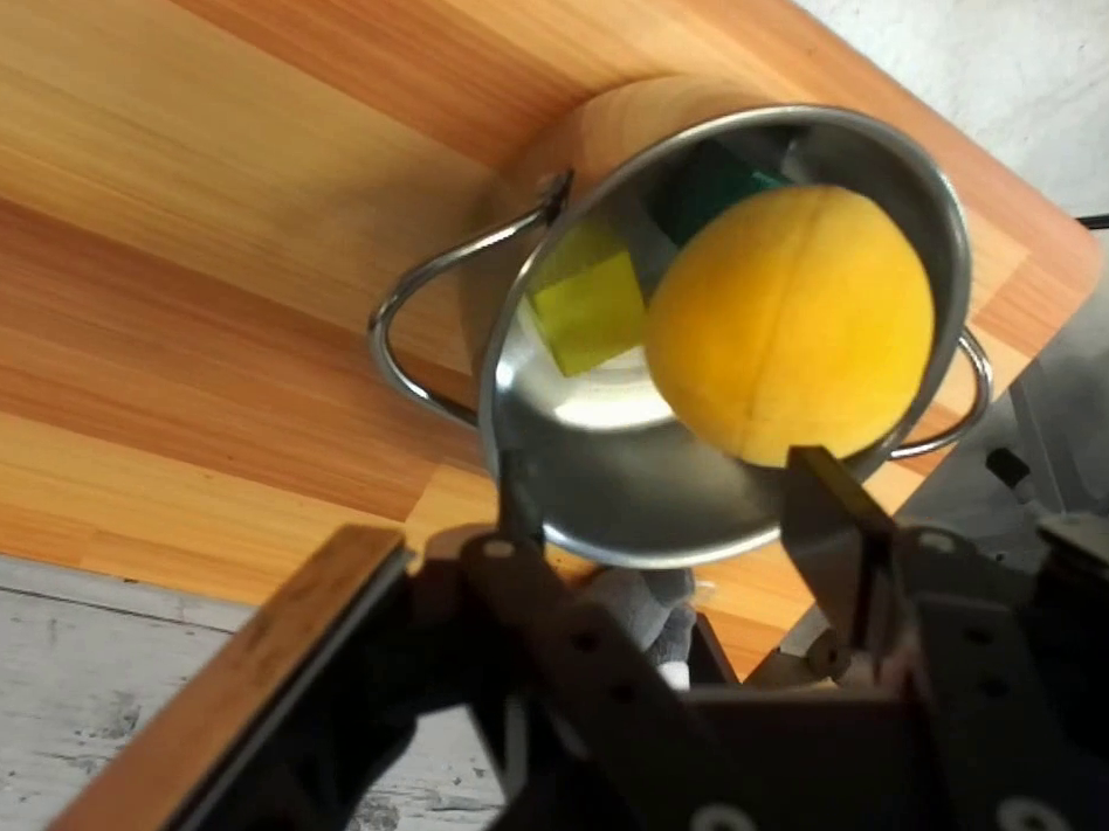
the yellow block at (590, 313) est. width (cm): 3
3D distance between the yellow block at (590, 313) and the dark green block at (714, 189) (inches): 2
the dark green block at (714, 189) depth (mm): 237
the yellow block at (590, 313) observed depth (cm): 24
